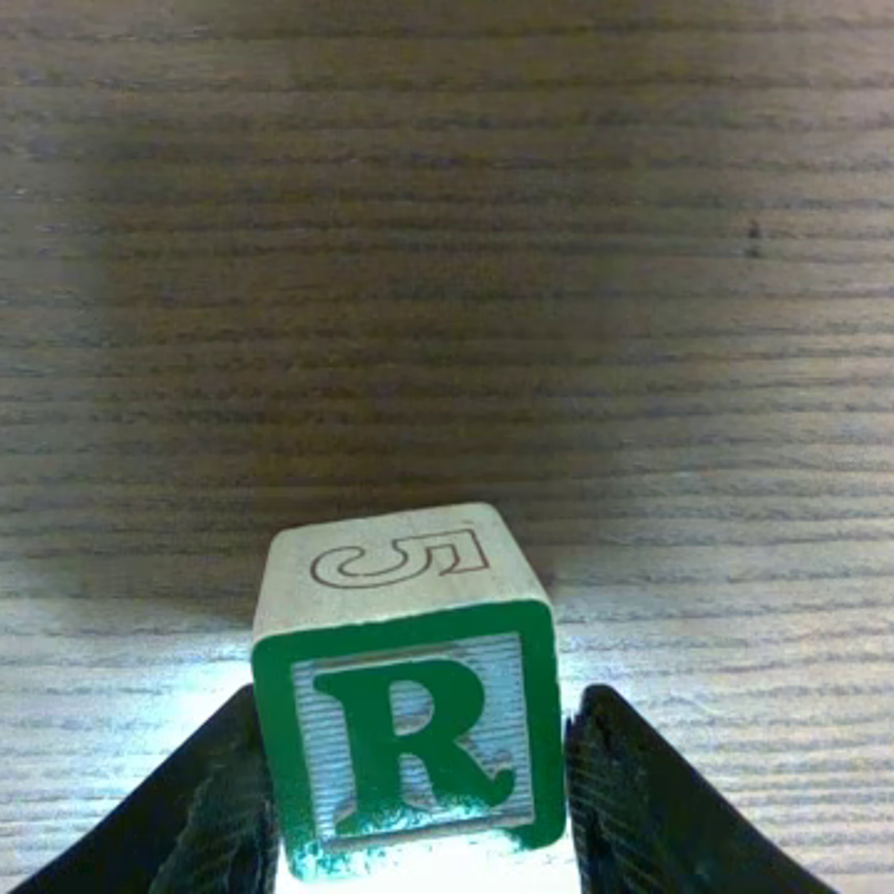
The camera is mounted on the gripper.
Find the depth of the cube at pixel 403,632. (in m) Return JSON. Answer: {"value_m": 0.079}
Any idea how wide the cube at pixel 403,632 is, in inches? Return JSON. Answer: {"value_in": 1.2}
